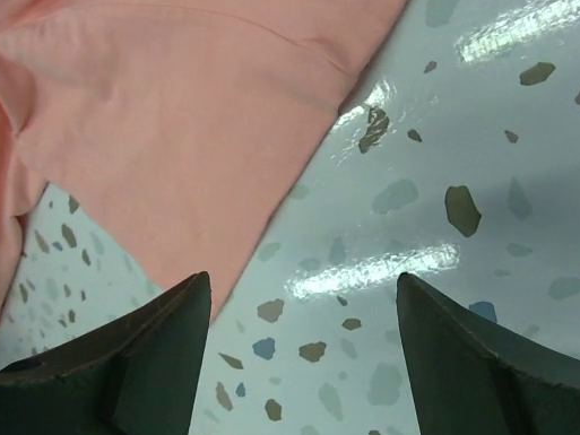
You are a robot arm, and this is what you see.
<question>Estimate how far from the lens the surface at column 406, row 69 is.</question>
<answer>The camera is 166 mm from the surface at column 406, row 69.</answer>
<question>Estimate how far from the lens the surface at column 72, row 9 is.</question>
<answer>The camera is 254 mm from the surface at column 72, row 9.</answer>
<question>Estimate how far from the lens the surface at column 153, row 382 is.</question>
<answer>The camera is 94 mm from the surface at column 153, row 382.</answer>
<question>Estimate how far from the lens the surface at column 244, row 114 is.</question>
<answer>The camera is 211 mm from the surface at column 244, row 114.</answer>
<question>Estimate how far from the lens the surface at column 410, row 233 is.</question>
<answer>The camera is 183 mm from the surface at column 410, row 233.</answer>
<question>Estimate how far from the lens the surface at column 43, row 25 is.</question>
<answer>The camera is 267 mm from the surface at column 43, row 25.</answer>
